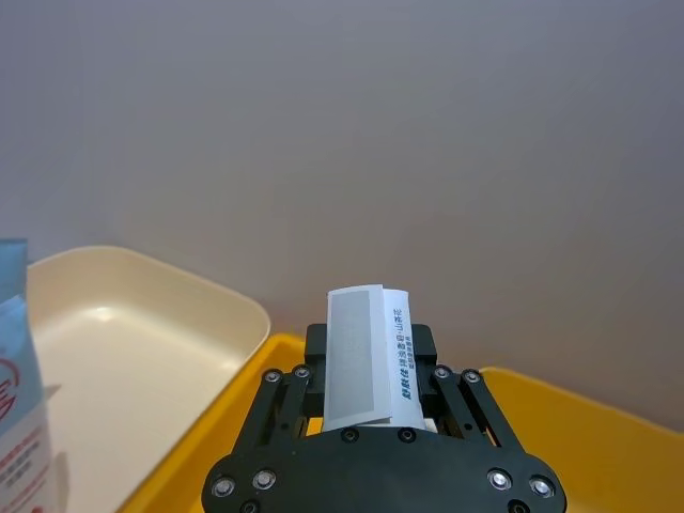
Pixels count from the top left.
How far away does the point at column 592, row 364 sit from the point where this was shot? 34.6 centimetres
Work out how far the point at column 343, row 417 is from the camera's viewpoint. 14.0 centimetres
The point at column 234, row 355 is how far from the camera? 45.4 centimetres
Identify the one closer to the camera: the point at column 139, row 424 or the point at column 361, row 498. the point at column 361, row 498
